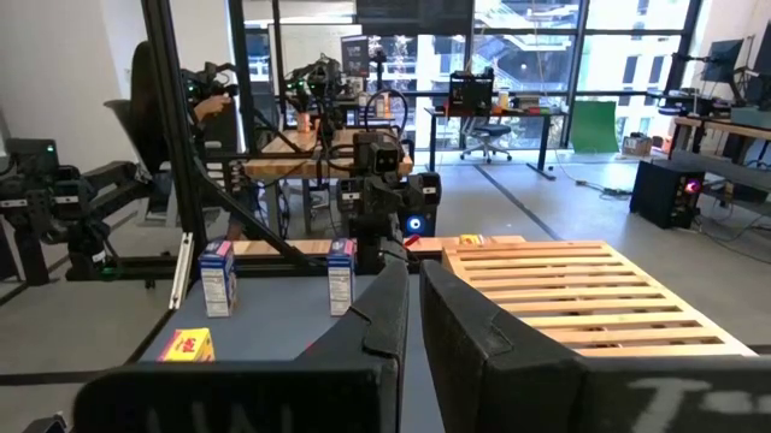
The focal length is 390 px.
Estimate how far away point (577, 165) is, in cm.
416.6
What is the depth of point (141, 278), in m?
0.797
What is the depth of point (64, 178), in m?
0.737
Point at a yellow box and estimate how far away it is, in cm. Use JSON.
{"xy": [190, 347], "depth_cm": 43.4}
